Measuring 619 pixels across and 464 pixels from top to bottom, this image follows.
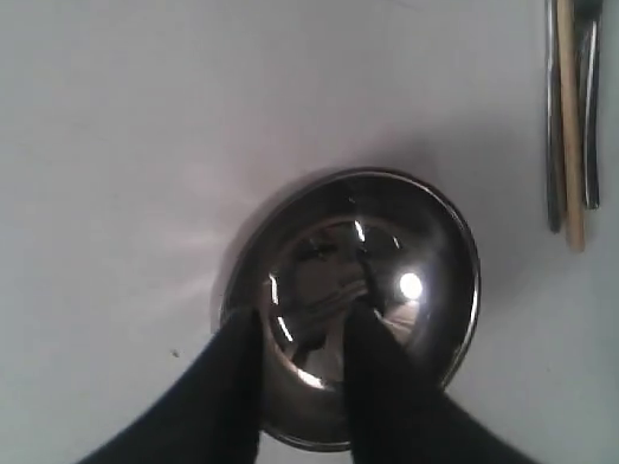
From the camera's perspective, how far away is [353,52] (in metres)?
0.295

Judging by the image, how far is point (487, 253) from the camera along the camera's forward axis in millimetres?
334

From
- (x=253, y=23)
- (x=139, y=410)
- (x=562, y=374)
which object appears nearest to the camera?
(x=139, y=410)

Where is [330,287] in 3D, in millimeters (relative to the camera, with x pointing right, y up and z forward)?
(10, -25, 270)

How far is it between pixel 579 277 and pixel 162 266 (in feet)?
0.796

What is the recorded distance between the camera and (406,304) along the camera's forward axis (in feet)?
0.922

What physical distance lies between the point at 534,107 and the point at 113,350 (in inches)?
10.46

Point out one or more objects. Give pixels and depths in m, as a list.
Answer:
- round steel bowl (418, 238): 0.278 m

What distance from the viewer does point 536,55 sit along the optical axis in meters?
0.340

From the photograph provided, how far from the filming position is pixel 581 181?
1.102ft

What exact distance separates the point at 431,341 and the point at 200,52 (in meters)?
0.174

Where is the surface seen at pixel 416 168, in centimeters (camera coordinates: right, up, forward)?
(5.8, 3.5, 31.7)

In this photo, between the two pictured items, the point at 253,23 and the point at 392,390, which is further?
the point at 253,23

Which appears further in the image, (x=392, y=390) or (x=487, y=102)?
(x=487, y=102)

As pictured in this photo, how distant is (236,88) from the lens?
0.274m

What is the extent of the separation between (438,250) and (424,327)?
1.47 inches

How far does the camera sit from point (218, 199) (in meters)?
0.278

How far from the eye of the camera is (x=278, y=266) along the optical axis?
26.7 centimetres
